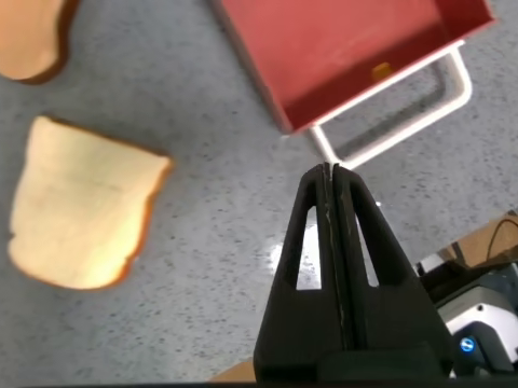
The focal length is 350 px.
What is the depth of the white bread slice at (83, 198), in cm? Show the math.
Physical size ≈ 12.9 cm
Edge pixels: (55, 285), (104, 138)
Apparent size = √((104 − 55)² + (285 − 138)²) = 155 px
Depth = focal length × physical size ÷ apparent size = 350 × 12.9 ÷ 155 = 29.1 cm
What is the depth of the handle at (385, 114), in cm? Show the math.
Physical size ≈ 15.2 cm
Edge pixels: (321, 152), (465, 69)
Apparent size = √((465 − 321)² + (152 − 69)²) = 166 px
Depth = focal length × physical size ÷ apparent size = 350 × 15.2 ÷ 166 = 32.0 cm
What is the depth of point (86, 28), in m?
0.292
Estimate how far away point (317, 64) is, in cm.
32.5
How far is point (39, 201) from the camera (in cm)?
28.0
